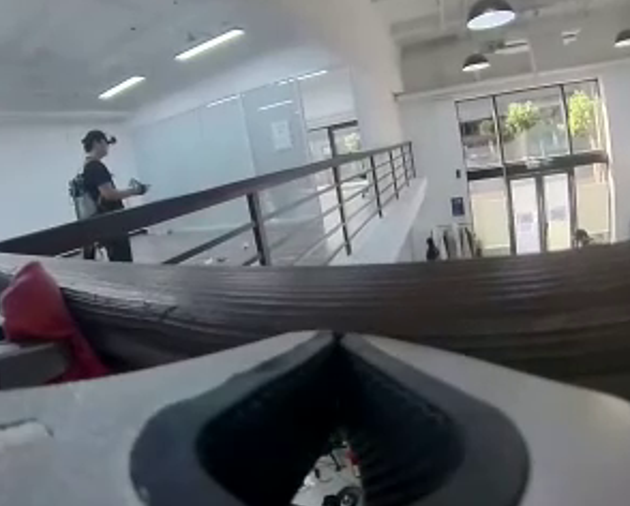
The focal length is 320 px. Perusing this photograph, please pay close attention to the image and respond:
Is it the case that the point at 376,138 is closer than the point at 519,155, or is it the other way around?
the point at 376,138

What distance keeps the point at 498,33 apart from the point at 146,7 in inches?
246.36

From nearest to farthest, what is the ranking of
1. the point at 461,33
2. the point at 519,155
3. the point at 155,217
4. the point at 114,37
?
the point at 155,217
the point at 114,37
the point at 461,33
the point at 519,155

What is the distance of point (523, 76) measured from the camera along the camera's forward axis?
17.020 ft

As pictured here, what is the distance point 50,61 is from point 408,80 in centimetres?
720.5

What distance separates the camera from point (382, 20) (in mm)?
4597

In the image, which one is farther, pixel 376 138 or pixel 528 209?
pixel 528 209

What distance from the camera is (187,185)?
19.558ft

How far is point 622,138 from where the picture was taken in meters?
4.924

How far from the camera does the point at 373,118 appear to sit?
474.2 centimetres

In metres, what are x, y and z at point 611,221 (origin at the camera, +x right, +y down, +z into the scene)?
(6.812, -0.319, 5.776)

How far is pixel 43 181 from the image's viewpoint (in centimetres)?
494.2

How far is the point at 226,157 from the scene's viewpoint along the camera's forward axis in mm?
5452

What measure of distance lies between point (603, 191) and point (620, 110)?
194.4 centimetres

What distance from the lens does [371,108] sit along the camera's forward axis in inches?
182.26

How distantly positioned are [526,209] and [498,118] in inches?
88.50

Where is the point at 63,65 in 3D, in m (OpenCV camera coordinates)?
(-4.768, -3.122, 4.446)

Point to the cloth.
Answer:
(41, 301)
